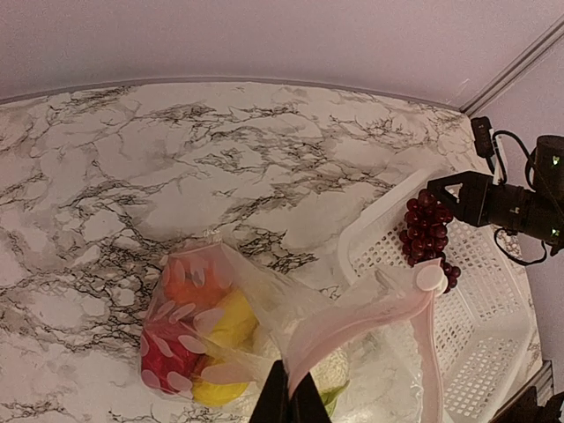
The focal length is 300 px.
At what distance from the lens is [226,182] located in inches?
15.99

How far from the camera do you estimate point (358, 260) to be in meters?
0.43

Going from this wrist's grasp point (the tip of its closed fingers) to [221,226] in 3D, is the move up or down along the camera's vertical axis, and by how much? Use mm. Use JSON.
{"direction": "up", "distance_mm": 41}

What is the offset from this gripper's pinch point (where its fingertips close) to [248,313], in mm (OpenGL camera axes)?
(-38, -37, -176)

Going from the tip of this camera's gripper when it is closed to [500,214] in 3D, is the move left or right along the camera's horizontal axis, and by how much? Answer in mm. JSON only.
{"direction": "right", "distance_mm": 263}

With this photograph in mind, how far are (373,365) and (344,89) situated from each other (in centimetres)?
50.2

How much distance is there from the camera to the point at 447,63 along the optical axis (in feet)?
1.77

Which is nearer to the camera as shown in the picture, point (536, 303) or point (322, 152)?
point (322, 152)

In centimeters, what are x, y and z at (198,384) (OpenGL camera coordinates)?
(-8.6, -16.2, -25.0)

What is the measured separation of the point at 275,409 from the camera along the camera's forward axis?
0.209 ft

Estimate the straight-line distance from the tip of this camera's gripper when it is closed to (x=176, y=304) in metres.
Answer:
0.21

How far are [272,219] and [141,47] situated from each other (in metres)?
0.35

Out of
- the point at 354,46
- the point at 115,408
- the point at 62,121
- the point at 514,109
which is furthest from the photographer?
the point at 514,109

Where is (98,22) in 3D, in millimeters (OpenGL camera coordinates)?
(-278, 286, -311)

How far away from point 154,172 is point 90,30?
25.3 centimetres

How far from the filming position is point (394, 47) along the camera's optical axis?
0.49 meters

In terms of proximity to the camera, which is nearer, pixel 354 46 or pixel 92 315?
pixel 92 315

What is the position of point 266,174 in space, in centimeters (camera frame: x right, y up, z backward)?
(-3.1, 6.3, -43.1)

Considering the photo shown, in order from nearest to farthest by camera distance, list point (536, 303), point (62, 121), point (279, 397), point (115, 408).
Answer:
point (279, 397) < point (115, 408) < point (62, 121) < point (536, 303)

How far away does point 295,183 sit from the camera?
17.30 inches

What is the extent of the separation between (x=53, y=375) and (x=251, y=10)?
1.866 feet

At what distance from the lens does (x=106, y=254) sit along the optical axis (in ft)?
1.06

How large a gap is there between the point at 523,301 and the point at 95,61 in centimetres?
81.4

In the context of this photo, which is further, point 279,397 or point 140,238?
point 140,238

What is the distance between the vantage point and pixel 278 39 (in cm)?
43.9

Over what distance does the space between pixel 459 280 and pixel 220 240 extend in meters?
0.41

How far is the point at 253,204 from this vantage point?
40.7cm
